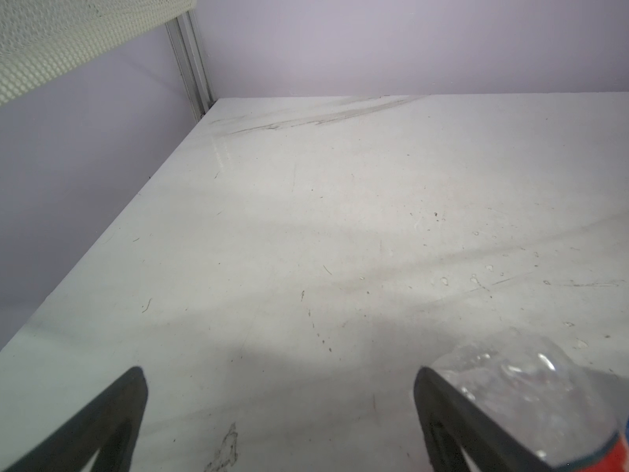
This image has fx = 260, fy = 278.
Q: In this image, which is closer: pixel [285, 24] or the crushed red-labelled bottle at [525, 380]?
A: crushed red-labelled bottle at [525, 380]
Q: depth from camera for pixel [490, 372]
[centimetres] Roughly is fine. Digits only.
A: 16
Q: Give the depth of pixel [585, 276] relative to the camera. [centimetres] Roughly is fine. Digits only.
A: 19
Q: Work out how far pixel [503, 196] is from the camera's viewpoint. [centimetres] Roughly is fine. Digits only.
A: 24
Q: What depth would a depth sensor at the camera report for pixel [420, 35] in centimetres? Roughly is fine. Digits only.
A: 35
